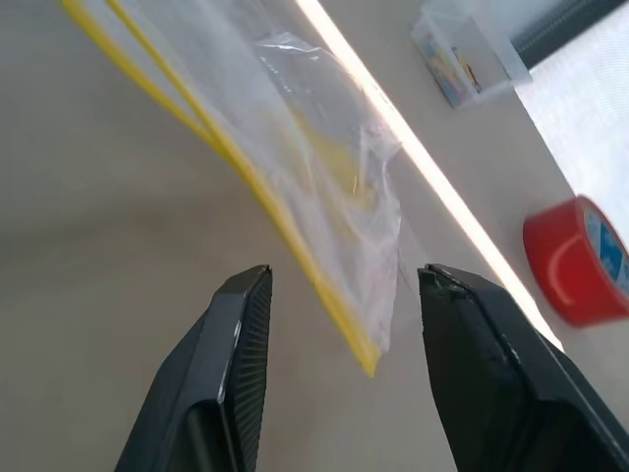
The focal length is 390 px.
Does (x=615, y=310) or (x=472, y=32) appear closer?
(x=615, y=310)

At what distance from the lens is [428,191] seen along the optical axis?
27.9 centimetres

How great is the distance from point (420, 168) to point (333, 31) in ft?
0.401

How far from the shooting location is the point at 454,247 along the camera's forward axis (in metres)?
0.271

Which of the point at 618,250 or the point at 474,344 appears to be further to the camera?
the point at 618,250

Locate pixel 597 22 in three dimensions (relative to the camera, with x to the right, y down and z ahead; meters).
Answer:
(0.480, -0.353, 0.637)

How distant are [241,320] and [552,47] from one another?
32.73 inches

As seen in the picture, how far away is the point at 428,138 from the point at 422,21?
140 millimetres

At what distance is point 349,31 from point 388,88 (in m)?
0.056

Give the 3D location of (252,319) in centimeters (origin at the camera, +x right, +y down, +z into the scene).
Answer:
(-1.1, 1.7, 7.8)

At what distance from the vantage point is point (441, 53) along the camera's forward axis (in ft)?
1.195

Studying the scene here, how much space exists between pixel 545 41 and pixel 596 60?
87 mm

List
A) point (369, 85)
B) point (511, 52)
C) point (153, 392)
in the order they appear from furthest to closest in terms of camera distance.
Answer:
point (511, 52), point (369, 85), point (153, 392)

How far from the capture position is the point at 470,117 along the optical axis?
0.388 metres

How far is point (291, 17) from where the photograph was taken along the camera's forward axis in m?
0.259

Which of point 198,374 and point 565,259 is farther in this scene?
point 565,259

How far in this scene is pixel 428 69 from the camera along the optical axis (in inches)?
14.82

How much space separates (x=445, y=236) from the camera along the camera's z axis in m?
0.269

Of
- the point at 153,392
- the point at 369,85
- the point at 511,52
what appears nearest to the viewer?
the point at 153,392

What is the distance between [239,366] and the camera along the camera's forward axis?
6.6 centimetres

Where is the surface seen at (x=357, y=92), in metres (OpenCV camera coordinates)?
(0.035, -0.102, 0.279)

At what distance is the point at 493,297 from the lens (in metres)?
0.072

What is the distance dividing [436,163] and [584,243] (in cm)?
14.0
